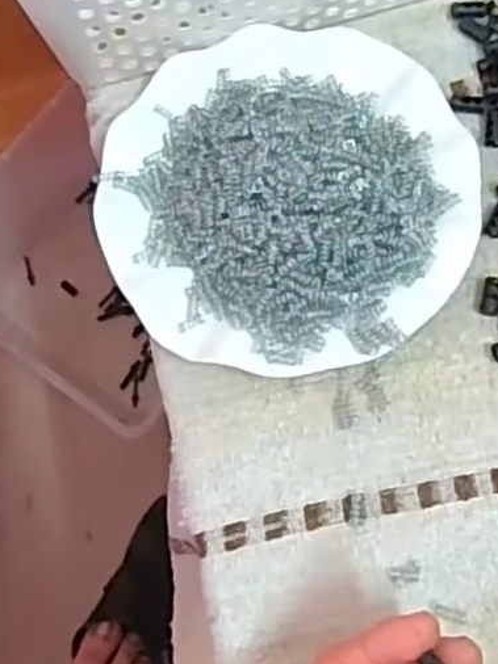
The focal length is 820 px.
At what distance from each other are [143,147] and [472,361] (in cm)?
19.5

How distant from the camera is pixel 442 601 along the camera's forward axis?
14.38 inches

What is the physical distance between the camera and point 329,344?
0.374 m

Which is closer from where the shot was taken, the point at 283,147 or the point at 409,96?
the point at 283,147

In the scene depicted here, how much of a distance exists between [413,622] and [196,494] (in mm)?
120

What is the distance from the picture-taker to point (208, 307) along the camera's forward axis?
39.3 centimetres

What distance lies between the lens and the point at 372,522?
376mm

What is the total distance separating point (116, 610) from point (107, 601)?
1.2 centimetres

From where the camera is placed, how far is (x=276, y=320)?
381 mm

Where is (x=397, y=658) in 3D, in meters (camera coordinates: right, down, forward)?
(0.053, 0.114, 0.303)

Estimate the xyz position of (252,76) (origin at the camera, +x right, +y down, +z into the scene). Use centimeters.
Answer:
(0.2, -13.6, 42.6)

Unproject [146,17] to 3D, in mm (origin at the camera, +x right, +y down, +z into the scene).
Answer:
(-50, -153, 389)

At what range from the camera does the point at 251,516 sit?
0.379 m

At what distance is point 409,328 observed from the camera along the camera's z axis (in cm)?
37.3

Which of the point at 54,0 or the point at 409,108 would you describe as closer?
the point at 54,0

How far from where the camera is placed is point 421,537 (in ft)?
1.222

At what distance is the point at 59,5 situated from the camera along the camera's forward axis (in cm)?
36.9

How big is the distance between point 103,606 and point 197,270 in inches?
20.28

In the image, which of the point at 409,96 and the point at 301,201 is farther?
the point at 409,96

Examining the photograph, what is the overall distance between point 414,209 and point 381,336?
0.207ft

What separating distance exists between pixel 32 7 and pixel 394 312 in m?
0.220
